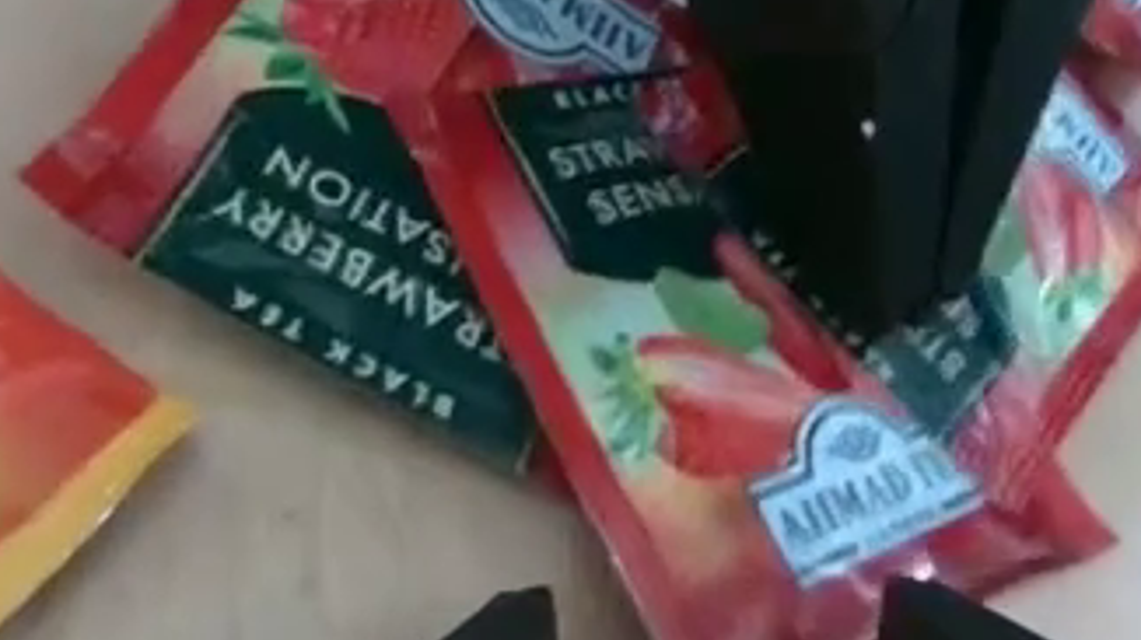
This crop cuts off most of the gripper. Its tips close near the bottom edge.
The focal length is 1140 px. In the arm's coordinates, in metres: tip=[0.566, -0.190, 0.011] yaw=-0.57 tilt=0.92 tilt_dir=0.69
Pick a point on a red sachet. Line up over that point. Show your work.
Red sachet: pixel (820, 473)
Where the gripper would land: (703, 613)
Error right in the picture ≈ 0.014 m
Error up in the picture ≈ 0.016 m
Picture right, in the arm's axes = (cos(yaw), sin(yaw)) = (cos(-0.57), sin(-0.57)) = (0.842, -0.540)
Picture up, in the arm's axes = (-sin(yaw), cos(yaw)) = (0.540, 0.842)
Move = error right · picture right + error up · picture up = 0.014 · (0.842, -0.540) + 0.016 · (0.540, 0.842) = (0.020, 0.006) m
New position = tip + move = (0.566, -0.190) + (0.020, 0.006) = (0.586, -0.184) m
Length of the move = √(0.020² + 0.006²) = 0.021 m
Lined up to begin with (within 0.02 m)? 0.021 ≥ 0.02, so no
